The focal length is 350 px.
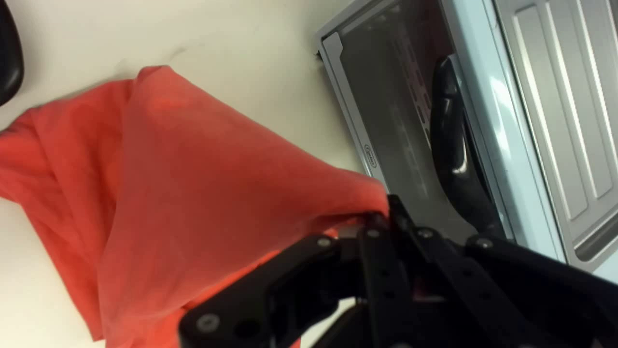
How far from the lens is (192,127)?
0.635ft

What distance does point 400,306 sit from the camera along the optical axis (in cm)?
8.4

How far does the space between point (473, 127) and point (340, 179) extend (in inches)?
5.05

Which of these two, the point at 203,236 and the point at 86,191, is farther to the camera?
the point at 86,191

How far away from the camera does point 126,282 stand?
0.237 metres

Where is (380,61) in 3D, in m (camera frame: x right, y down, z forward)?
(0.057, -0.093, 0.289)

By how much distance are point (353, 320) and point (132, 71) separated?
0.309 metres

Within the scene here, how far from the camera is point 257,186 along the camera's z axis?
161 millimetres

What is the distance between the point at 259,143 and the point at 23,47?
0.808 ft

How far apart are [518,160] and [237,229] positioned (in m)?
0.181

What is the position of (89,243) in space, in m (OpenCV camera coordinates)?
(-0.172, 0.053, 0.276)

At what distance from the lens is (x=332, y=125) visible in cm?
40.2

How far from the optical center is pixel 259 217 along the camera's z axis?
0.521ft

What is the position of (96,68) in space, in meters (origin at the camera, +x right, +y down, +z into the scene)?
(-0.183, -0.091, 0.302)

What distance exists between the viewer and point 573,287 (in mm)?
97

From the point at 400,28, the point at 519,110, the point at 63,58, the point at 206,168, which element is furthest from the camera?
the point at 63,58

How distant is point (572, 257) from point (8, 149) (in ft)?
1.400

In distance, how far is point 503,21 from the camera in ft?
0.683

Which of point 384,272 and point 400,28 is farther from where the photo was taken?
point 400,28

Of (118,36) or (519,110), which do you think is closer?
(519,110)

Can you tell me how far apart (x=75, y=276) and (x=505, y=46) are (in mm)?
353

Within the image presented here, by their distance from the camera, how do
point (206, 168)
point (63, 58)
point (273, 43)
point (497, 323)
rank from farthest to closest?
1. point (273, 43)
2. point (63, 58)
3. point (206, 168)
4. point (497, 323)

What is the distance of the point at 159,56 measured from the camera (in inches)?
12.70
